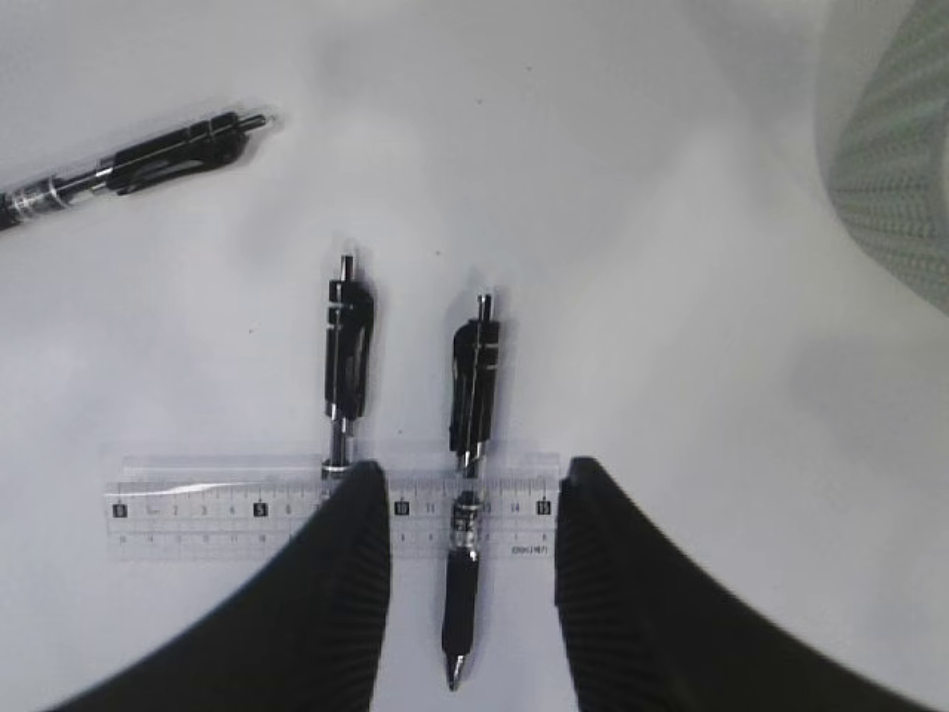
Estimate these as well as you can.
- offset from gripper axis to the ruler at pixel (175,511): 10 cm left; 10 cm down.
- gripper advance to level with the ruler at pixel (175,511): 12 cm.
